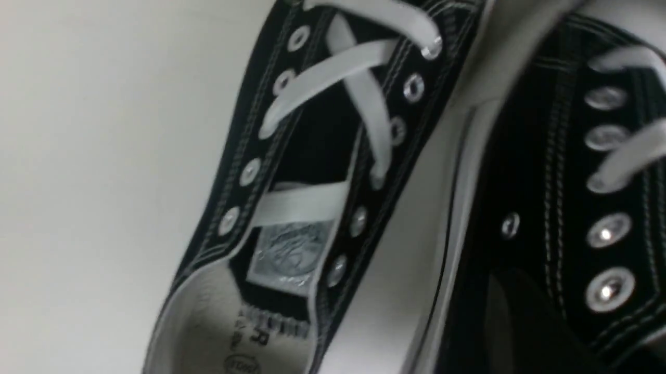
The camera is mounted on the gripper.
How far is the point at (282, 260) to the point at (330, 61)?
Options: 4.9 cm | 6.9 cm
6.9 cm
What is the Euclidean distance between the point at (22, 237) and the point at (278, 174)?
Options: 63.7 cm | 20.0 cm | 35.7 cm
20.0 cm
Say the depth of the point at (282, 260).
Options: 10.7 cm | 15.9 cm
15.9 cm
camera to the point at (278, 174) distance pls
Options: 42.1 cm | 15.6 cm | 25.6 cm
15.6 cm
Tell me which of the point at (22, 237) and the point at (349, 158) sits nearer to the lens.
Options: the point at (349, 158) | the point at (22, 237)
the point at (349, 158)
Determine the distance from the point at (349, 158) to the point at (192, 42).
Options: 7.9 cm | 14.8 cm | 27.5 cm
14.8 cm
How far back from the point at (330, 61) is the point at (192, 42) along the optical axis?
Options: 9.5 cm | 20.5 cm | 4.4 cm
9.5 cm
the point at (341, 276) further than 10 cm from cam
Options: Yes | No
Yes
